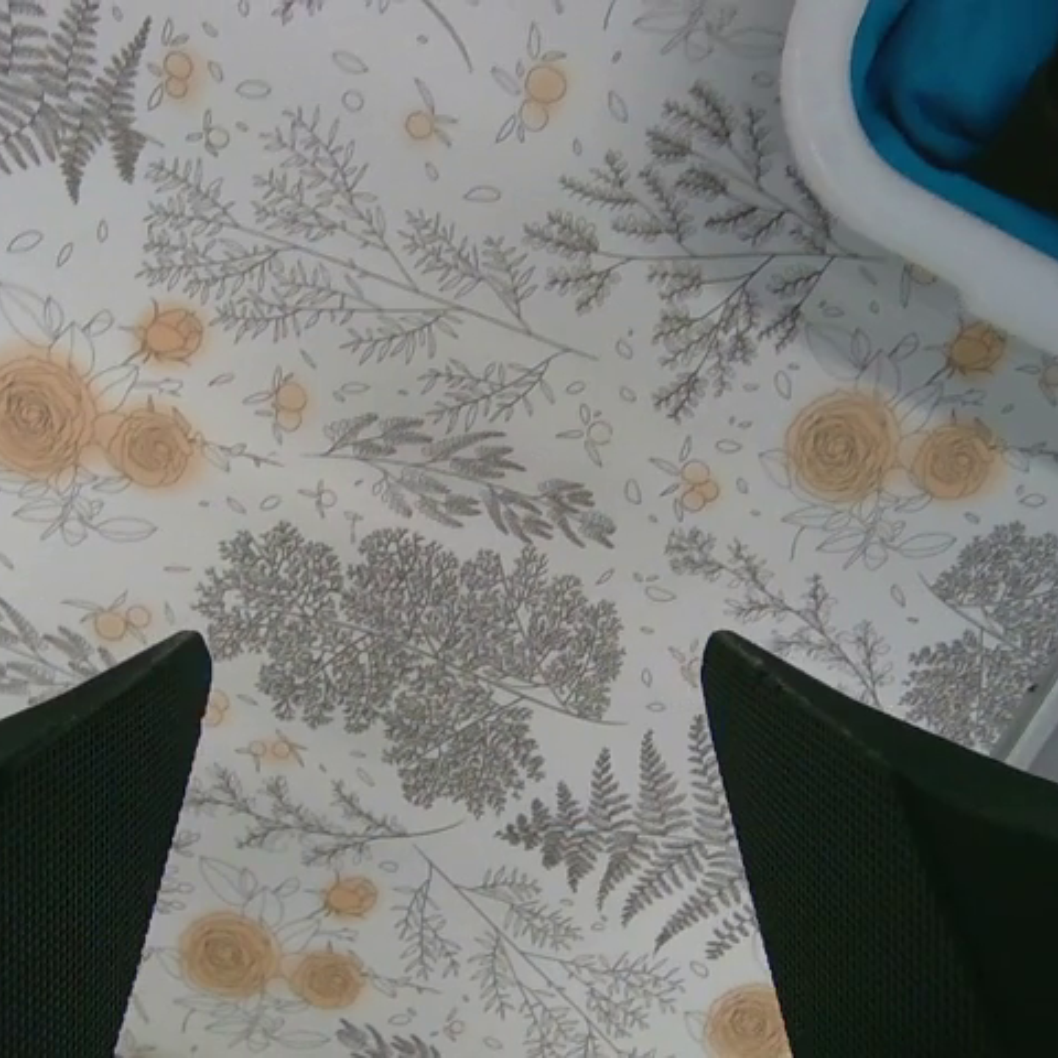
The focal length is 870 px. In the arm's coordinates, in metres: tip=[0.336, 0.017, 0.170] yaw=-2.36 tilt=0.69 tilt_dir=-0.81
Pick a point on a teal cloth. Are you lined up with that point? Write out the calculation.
Teal cloth: pixel (942, 67)
Spot straight below the gripper: (452, 510)
Offset right in the image: about 0.115 m
Offset up in the image: about 0.119 m
Image right, in the arm's axes = (cos(yaw), sin(yaw)) = (cos(-2.36), sin(-2.36)) = (-0.710, -0.704)
Image up, in the arm's axes = (-sin(yaw), cos(yaw)) = (0.704, -0.710)
Move = offset right * image right + offset up * image up = 0.115 * (-0.710, -0.704) + 0.119 * (0.704, -0.710) = (0.002, -0.165) m
Goal = tip + move = (0.336, 0.017) + (0.002, -0.165) = (0.338, -0.148) m
Distance to move = sqrt(0.002^2 + (-0.165)^2) = 0.165 m
Lined up (within 0.02 m)? 0.165 >= 0.02, so no
